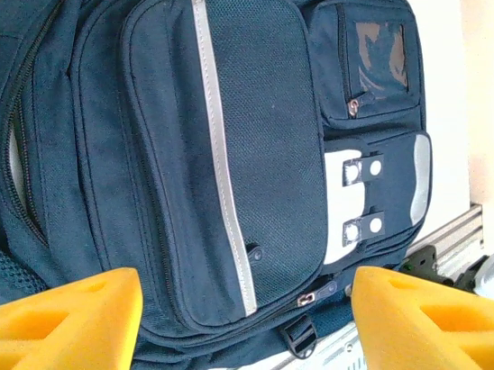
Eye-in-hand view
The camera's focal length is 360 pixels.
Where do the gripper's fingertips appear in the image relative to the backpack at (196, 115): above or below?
The gripper's fingertips appear below the backpack at (196, 115) in the image.
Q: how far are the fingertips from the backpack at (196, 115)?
0.149 m away.
